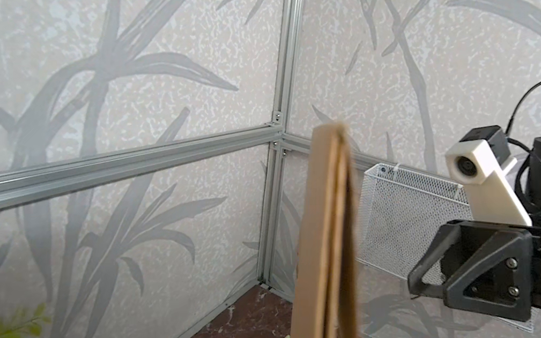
**Question:** Let me know the depth of the spot at (230, 318). Measure in centimeters. No need to be exact. Answer in JSON.
**Answer:** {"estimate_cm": 84}

**Question:** Let me know the depth of the spot at (195, 196). Measure in centimeters. No need to be exact. Answer in JSON.
**Answer:** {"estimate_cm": 75}

**Question:** Let me know the depth of the spot at (370, 278). Measure in centimeters. No need to be exact. Answer in JSON.
**Answer:** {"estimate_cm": 85}

**Question:** Let me know the depth of the spot at (154, 267). Measure in centimeters. No need to be exact. Answer in JSON.
**Answer:** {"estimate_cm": 71}

**Question:** Let me know the depth of the spot at (396, 158). Measure in centimeters. No need to be exact. Answer in JSON.
**Answer:** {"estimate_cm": 76}

**Question:** Let me know the depth of the spot at (164, 67). Measure in centimeters. No need to be exact. Answer in JSON.
**Answer:** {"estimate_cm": 62}

**Question:** I want to know how far the spot at (54, 107) is from the camera. Measure in centimeters. No need to be exact. Answer in JSON.
**Answer:** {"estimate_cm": 50}

